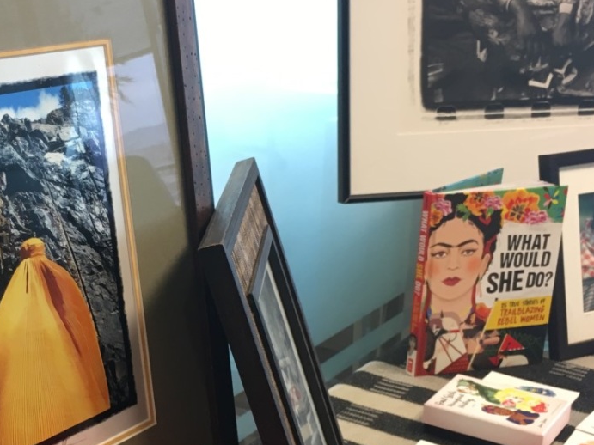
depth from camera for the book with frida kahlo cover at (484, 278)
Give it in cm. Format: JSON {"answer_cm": 120.6}
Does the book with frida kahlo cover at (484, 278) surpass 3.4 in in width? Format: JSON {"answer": true}
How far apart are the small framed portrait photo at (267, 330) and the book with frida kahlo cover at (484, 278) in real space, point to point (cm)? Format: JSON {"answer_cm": 47.7}
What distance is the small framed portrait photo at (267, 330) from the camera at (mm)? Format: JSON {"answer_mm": 822}
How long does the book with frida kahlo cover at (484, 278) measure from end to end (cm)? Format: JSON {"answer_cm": 21.4}
